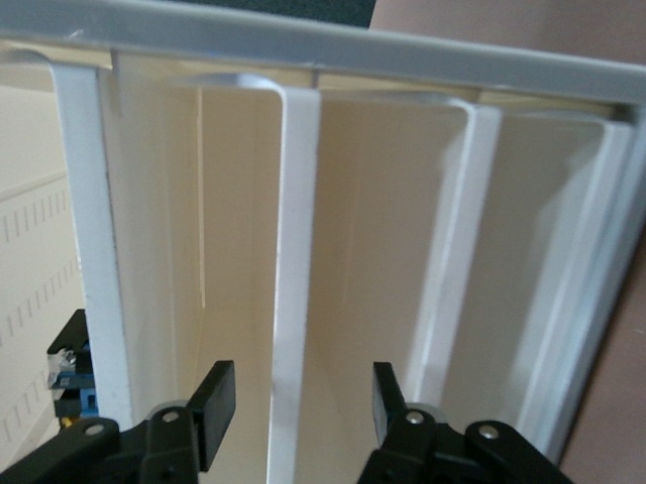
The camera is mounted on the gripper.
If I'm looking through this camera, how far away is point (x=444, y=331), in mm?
164 millimetres
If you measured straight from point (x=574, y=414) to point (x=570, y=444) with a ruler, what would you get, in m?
0.016 metres
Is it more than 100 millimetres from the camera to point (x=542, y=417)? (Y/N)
Y
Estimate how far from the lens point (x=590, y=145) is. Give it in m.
0.166 metres
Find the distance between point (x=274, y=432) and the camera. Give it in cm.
15.7 centimetres
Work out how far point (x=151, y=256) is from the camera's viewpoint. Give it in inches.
6.7 inches
